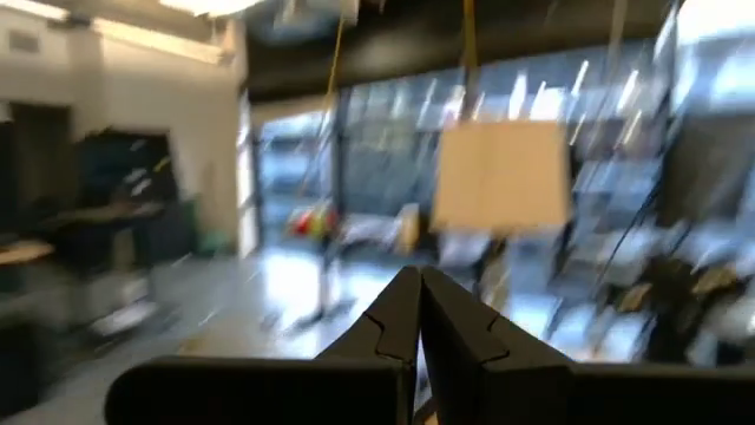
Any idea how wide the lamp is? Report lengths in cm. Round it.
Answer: Approximately 24 cm.
